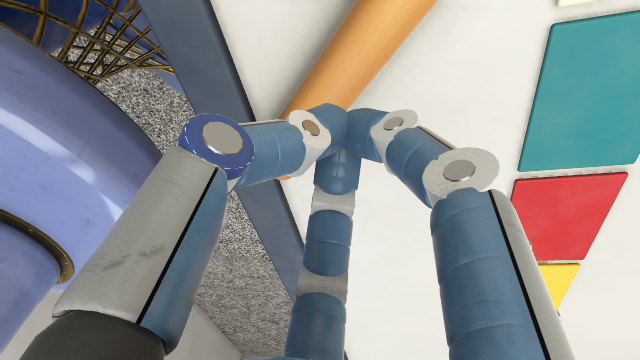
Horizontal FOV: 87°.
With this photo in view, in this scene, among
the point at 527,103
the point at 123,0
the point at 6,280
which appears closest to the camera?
the point at 527,103

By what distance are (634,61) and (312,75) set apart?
0.219m

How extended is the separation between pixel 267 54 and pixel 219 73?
41 millimetres

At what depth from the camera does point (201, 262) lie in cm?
6.5

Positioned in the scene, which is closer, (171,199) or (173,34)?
(171,199)

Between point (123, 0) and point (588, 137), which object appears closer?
point (588, 137)

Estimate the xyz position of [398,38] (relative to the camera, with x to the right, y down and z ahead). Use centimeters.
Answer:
(4.8, -8.7, 20.8)

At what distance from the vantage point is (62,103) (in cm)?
28.4

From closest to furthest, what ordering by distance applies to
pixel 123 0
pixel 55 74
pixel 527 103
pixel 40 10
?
pixel 527 103 < pixel 55 74 < pixel 40 10 < pixel 123 0

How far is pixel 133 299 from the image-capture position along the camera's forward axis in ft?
0.169

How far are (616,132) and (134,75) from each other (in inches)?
55.16

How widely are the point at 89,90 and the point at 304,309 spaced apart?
12.49 inches

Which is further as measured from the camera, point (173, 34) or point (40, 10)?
point (40, 10)

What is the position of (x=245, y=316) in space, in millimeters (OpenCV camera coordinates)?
(-566, 1037, 2575)

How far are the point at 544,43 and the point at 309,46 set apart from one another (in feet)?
0.537

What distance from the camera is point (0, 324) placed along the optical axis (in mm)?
308

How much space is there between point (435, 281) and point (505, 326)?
42.9 cm

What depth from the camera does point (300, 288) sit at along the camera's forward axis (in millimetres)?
119

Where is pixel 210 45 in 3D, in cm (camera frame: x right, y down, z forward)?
(-8.1, -10.0, 25.1)

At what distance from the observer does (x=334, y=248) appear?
12.4cm

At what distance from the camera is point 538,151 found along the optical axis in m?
0.287

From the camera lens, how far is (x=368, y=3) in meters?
0.198

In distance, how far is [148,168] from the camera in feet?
1.102
